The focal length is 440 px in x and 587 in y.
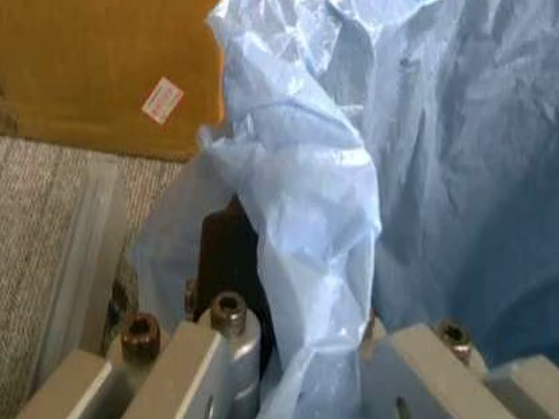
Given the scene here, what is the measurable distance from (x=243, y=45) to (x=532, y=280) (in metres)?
0.176

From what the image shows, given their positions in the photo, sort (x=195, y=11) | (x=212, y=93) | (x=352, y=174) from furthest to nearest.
(x=212, y=93) > (x=195, y=11) > (x=352, y=174)

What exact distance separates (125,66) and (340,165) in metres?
0.382

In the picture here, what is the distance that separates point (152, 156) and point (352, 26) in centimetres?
42.7

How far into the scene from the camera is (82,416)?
0.073 meters

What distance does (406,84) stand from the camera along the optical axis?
164 millimetres

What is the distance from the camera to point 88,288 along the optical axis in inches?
12.92

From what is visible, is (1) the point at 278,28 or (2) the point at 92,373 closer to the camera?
(2) the point at 92,373

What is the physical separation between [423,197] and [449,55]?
0.048 m

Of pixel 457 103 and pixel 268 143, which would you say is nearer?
pixel 268 143

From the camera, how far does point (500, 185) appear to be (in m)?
0.198

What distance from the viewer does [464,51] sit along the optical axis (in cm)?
16.8

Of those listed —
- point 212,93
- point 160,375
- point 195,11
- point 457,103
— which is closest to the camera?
point 160,375

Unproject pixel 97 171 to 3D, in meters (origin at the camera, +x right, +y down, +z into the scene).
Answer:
(-0.165, -0.026, 0.378)

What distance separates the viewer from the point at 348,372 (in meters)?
0.095

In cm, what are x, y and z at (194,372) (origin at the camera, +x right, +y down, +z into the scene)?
(-1.6, 2.3, 7.9)

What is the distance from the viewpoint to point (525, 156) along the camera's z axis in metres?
0.192

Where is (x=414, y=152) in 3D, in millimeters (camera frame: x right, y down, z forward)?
(54, -17, 184)

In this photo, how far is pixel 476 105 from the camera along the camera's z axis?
0.588ft

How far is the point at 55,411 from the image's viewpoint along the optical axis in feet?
0.233

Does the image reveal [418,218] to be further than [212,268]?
Yes

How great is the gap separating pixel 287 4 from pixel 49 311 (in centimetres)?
27.7

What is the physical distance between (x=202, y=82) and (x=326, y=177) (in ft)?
1.197
